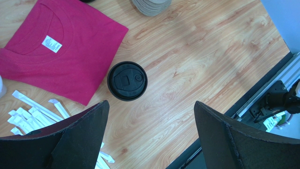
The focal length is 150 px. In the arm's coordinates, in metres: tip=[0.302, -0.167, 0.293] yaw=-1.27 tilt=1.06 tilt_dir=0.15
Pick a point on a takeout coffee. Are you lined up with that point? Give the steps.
Takeout coffee: at (127, 81)
Where the gripper would land if lowered straight down: (125, 108)
Offset right in the picture ~ -0.008 m
Offset up in the picture ~ 0.057 m
Picture right, in the arm's axes = (cos(yaw), sin(yaw)) = (cos(-1.27), sin(-1.27)) = (0.296, -0.955)
Picture up, in the arm's axes = (-sin(yaw), cos(yaw)) = (0.955, 0.296)
Move = offset right * picture right + offset up * picture up = -0.008 * (0.296, -0.955) + 0.057 * (0.955, 0.296) = (0.052, 0.025) m
Target = tip + move = (0.302, -0.167) + (0.052, 0.025) = (0.354, -0.142) m
Distance to move = sqrt(0.052**2 + 0.025**2) = 0.058 m
Lined up (within 0.02 m)? 0.058 >= 0.02, so no
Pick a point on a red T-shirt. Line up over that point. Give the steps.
Red T-shirt: at (60, 49)
Where the gripper would land if lowered straight down: (125, 108)
Offset right in the picture ~ -0.167 m
Offset up in the picture ~ 0.141 m
Picture right, in the arm's axes = (cos(yaw), sin(yaw)) = (cos(-1.27), sin(-1.27)) = (0.296, -0.955)
Picture up, in the arm's axes = (-sin(yaw), cos(yaw)) = (0.955, 0.296)
Move = offset right * picture right + offset up * picture up = -0.167 * (0.296, -0.955) + 0.141 * (0.955, 0.296) = (0.085, 0.201) m
Target = tip + move = (0.302, -0.167) + (0.085, 0.201) = (0.387, 0.034) m
Distance to move = sqrt(0.085**2 + 0.201**2) = 0.218 m
Lined up to begin with (within 0.02 m)? 0.218 >= 0.02, so no
